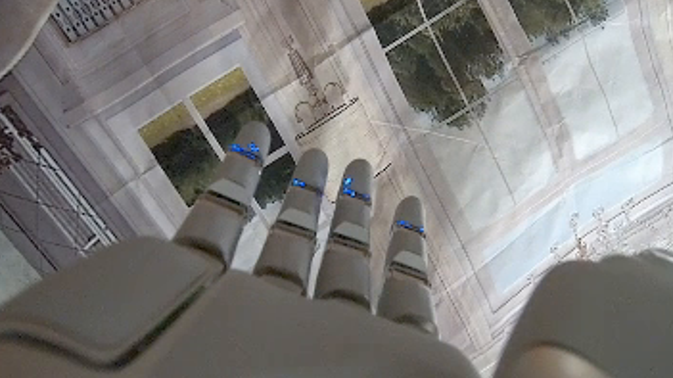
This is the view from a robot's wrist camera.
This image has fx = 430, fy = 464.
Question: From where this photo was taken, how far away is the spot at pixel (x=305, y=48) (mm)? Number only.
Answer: 621

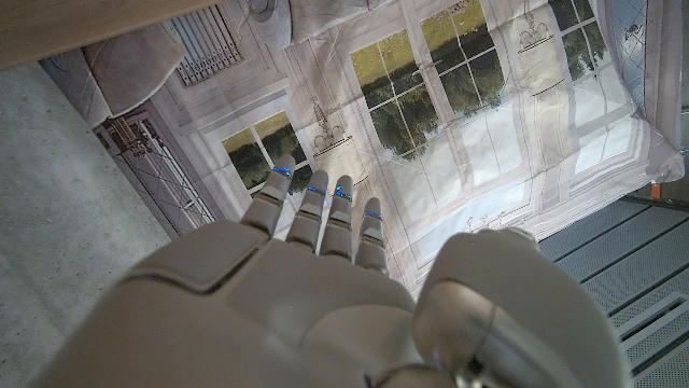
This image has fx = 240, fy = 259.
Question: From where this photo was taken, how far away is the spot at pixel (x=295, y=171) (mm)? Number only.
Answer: 621

